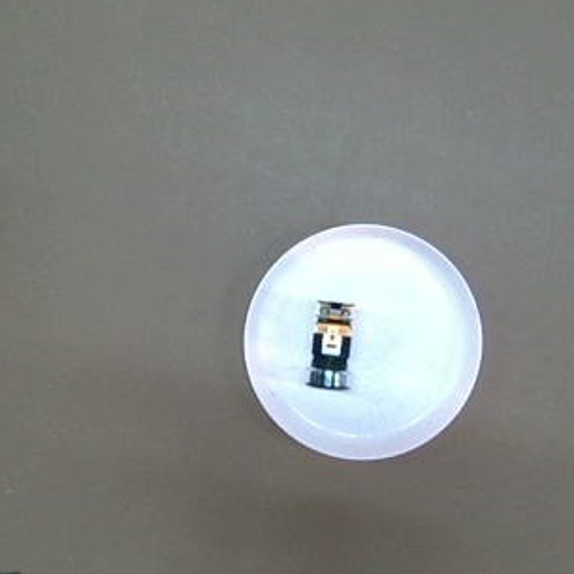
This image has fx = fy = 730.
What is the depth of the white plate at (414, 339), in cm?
57.2
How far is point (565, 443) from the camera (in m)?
0.58
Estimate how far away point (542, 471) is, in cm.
58.4
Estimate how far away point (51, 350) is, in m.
0.61
